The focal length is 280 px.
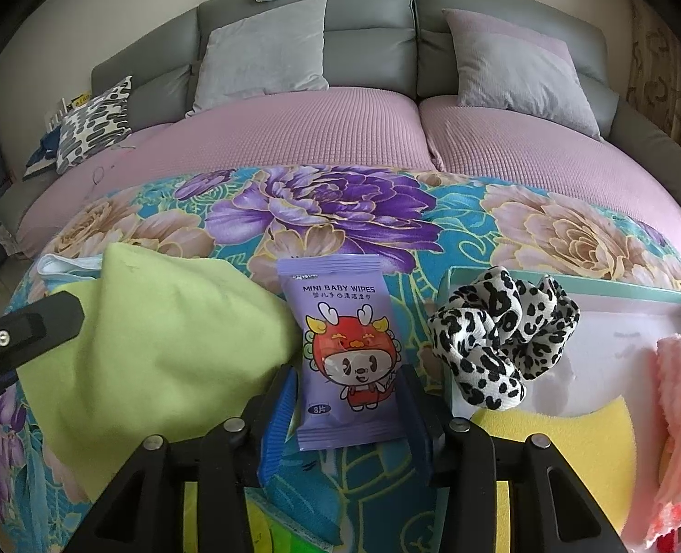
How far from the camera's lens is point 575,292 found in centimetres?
13.0

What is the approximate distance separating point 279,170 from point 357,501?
303 mm

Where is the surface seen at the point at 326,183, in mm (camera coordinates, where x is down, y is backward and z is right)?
(-90, -260, -14)

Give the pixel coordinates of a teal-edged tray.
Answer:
(612, 290)

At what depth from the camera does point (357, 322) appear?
136mm

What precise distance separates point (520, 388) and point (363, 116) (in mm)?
467

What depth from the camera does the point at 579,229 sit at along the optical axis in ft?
0.66

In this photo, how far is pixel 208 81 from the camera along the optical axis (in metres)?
0.59

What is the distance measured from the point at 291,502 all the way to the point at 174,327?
0.307 feet

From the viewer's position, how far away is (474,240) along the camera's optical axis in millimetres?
193

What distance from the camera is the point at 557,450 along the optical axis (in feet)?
0.17

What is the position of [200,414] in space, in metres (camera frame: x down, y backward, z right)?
(0.060, -0.103, -0.063)

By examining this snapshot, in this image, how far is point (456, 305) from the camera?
0.10 metres

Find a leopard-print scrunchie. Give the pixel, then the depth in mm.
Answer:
(499, 337), 91 mm

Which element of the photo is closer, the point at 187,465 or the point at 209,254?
the point at 187,465

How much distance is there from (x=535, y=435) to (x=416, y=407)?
1.68 inches

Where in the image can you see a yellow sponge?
[567,442]

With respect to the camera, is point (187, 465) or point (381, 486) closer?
point (187, 465)

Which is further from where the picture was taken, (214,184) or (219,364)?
(214,184)

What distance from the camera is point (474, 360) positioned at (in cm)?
8.1
